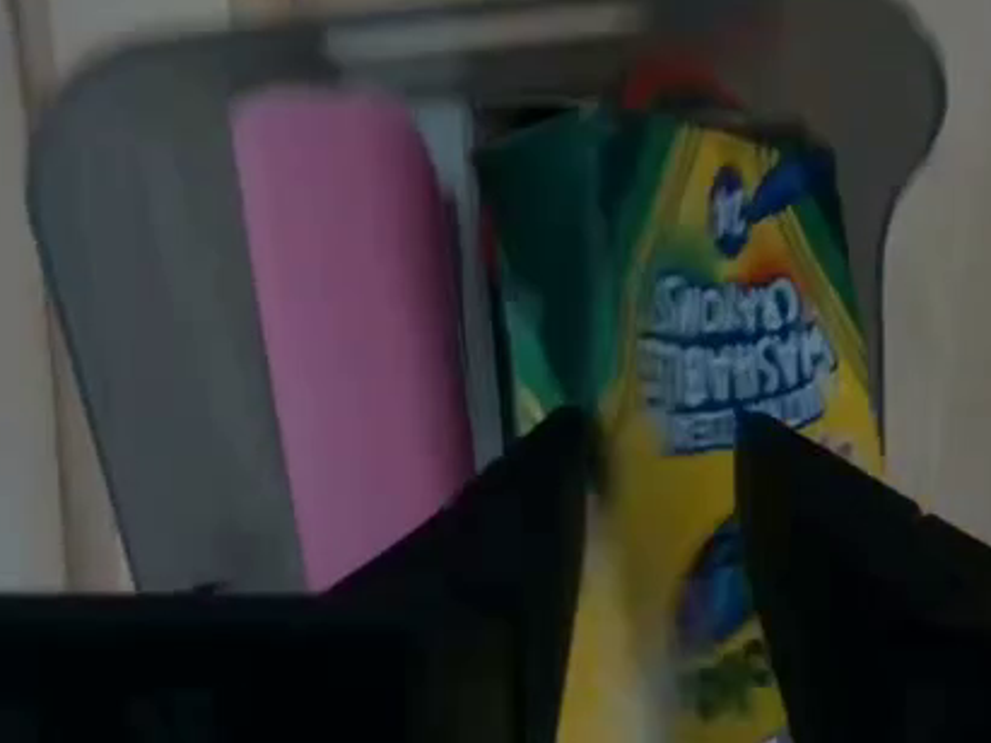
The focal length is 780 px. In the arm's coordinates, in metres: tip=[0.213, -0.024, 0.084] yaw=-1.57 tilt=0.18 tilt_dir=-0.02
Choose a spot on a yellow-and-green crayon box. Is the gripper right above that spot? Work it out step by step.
Yellow-and-green crayon box: pixel (753, 360)
Going straight down, the gripper lands at: (671, 440)
Error right in the picture: about 0.013 m
Error up in the picture: about 0.011 m
Picture right, in the arm's axes = (cos(yaw), sin(yaw)) = (cos(-1.57), sin(-1.57)) = (0.001, -1.000)
Picture up, in the arm's axes = (-sin(yaw), cos(yaw)) = (1.000, 0.001)
Move = error right * picture right + error up * picture up = 0.013 * (0.001, -1.000) + 0.011 * (1.000, 0.001) = (0.011, -0.013) m
New position = tip + move = (0.213, -0.024) + (0.011, -0.013) = (0.224, -0.037) m
Length of the move = sqrt(0.011^2 + (-0.013)^2) = 0.017 m
Lined up (within 0.02 m)? 0.017 < 0.02, so yes
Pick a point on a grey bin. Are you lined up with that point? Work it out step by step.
Grey bin: pixel (143, 95)
Going straight down, the gripper lands at: (671, 440)
Error right in the picture: about -0.122 m
Error up in the picture: about 0.059 m
Picture right, in the arm's axes = (cos(yaw), sin(yaw)) = (cos(-1.57), sin(-1.57)) = (0.001, -1.000)
Picture up, in the arm's axes = (-sin(yaw), cos(yaw)) = (1.000, 0.001)
Move = error right * picture right + error up * picture up = -0.122 * (0.001, -1.000) + 0.059 * (1.000, 0.001) = (0.059, 0.122) m
New position = tip + move = (0.213, -0.024) + (0.059, 0.122) = (0.272, 0.098) m
Length of the move = sqrt(0.059^2 + 0.122^2) = 0.136 m
Lined up (within 0.02 m)? 0.136 >= 0.02, so no
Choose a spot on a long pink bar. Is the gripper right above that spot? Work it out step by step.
Long pink bar: pixel (348, 336)
Going straight down, the gripper lands at: (671, 440)
Error right in the picture: about -0.047 m
Error up in the picture: about 0.015 m
Picture right, in the arm's axes = (cos(yaw), sin(yaw)) = (cos(-1.57), sin(-1.57)) = (0.001, -1.000)
Picture up, in the arm's axes = (-sin(yaw), cos(yaw)) = (1.000, 0.001)
Move = error right * picture right + error up * picture up = -0.047 * (0.001, -1.000) + 0.015 * (1.000, 0.001) = (0.015, 0.047) m
New position = tip + move = (0.213, -0.024) + (0.015, 0.047) = (0.228, 0.023) m
Length of the move = sqrt(0.015^2 + 0.047^2) = 0.049 m
Lined up (within 0.02 m)? 0.049 >= 0.02, so no
